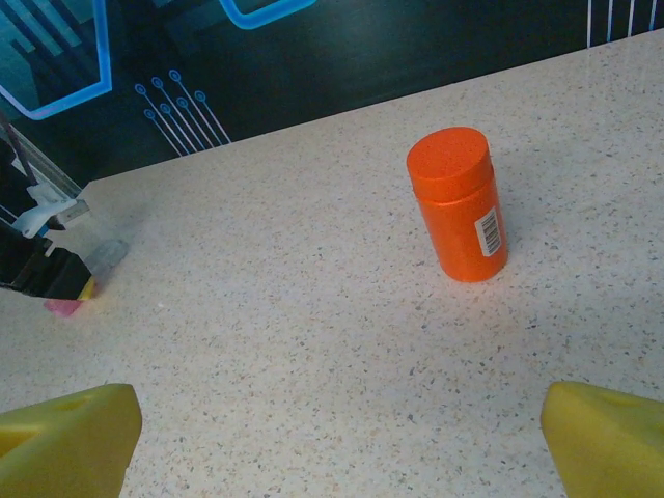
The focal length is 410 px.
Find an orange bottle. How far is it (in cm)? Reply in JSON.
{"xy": [460, 202], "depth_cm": 25.1}
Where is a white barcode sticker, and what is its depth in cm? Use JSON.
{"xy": [489, 233], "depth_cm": 27.5}
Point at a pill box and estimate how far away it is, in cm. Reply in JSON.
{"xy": [104, 253], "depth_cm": 58.7}
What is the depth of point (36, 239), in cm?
45.7
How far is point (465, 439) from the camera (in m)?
0.24
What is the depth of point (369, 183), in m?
0.44
